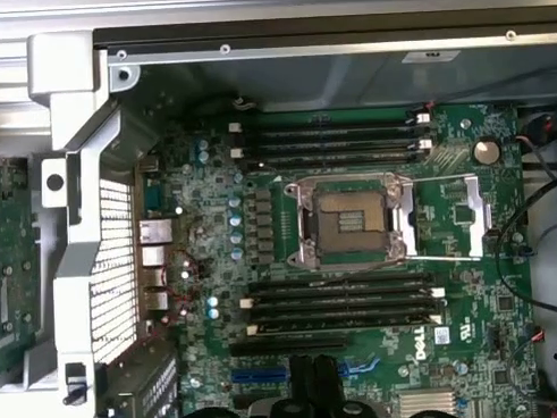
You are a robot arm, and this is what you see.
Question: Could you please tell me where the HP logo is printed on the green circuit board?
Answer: The logo printed on the green board actually reads DELL, not HP.

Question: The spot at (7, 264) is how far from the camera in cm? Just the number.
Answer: 31.7

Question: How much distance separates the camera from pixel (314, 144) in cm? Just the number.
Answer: 36.0

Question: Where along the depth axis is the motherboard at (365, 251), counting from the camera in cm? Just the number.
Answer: 35.7

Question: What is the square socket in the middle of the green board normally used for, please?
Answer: Holding a computer's processor

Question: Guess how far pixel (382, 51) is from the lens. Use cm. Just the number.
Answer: 21.5

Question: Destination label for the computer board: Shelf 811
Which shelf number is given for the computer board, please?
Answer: Shelf 811

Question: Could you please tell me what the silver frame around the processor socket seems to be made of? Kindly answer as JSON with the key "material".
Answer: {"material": "metal"}

